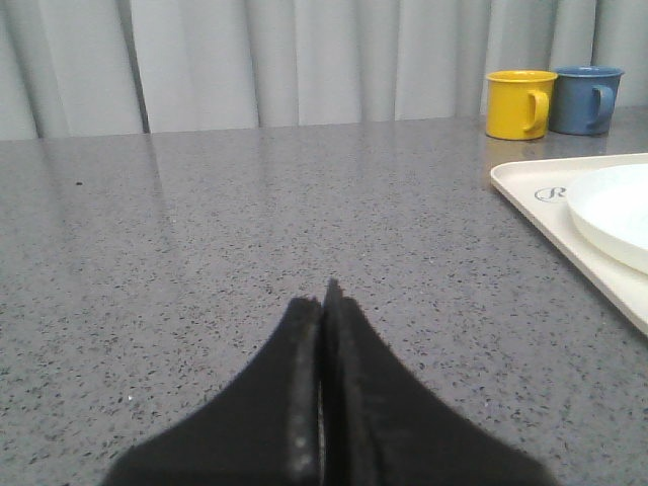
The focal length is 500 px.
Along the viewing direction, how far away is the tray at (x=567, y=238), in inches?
13 in

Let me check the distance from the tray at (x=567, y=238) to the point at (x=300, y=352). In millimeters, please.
298 mm

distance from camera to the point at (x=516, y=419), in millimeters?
199 mm

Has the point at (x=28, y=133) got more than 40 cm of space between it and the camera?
yes

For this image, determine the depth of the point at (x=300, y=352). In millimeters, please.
89 mm

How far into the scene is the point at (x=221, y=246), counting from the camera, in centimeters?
36 cm

